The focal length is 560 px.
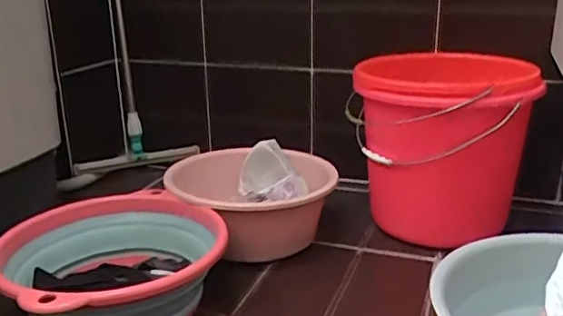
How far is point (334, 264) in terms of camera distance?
1.095 meters

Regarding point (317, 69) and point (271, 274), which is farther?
point (317, 69)

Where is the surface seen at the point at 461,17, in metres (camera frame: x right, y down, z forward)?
(0.404, -0.314, 1.261)

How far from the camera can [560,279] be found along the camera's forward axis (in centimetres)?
28.5

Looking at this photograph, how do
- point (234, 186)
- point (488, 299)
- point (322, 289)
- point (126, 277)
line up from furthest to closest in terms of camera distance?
point (234, 186)
point (322, 289)
point (126, 277)
point (488, 299)

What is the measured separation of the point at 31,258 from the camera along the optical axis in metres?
0.950

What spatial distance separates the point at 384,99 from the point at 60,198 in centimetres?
86.3

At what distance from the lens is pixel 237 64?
1.521 m

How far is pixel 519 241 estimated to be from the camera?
0.862 metres

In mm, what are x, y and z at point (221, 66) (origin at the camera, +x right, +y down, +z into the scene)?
(-161, -244, 1506)

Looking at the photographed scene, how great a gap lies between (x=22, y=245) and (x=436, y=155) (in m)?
0.738

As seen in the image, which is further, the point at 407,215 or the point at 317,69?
the point at 317,69

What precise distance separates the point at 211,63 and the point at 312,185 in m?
0.466

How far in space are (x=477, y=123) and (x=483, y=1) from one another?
1.474ft

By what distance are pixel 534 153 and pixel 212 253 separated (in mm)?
835

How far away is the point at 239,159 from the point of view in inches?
49.89

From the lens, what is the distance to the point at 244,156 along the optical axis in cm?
127.4

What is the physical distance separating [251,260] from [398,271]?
27.6 centimetres

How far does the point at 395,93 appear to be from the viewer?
3.328 feet

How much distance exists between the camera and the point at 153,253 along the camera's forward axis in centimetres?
103.4

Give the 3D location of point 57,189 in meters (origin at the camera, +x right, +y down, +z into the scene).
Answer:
(-0.551, 0.077, 1.386)

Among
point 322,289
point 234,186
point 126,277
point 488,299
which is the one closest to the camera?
point 488,299

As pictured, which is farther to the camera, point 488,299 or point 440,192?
point 440,192
